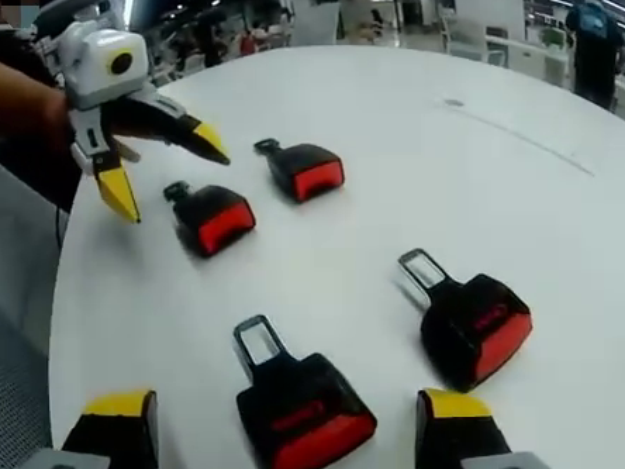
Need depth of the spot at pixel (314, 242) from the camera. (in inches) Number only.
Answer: 8.5
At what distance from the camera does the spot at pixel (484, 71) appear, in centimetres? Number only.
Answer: 64.8
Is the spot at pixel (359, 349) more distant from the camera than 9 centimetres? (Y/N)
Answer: Y
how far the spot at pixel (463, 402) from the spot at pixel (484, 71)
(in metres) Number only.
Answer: 0.896
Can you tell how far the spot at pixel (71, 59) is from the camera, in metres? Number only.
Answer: 0.163
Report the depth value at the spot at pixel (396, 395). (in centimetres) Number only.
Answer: 12.5
